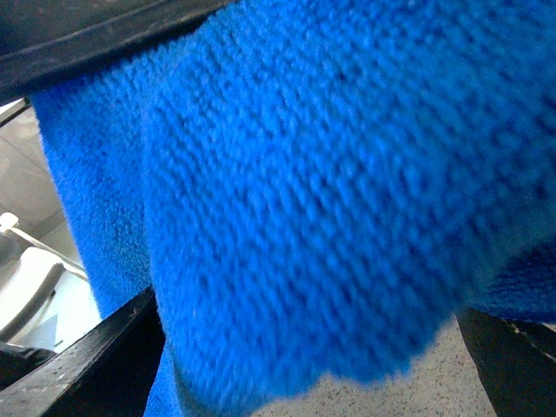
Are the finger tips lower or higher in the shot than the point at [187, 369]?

higher

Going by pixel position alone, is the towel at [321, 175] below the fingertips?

no

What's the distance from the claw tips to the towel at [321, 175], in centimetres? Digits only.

5.3

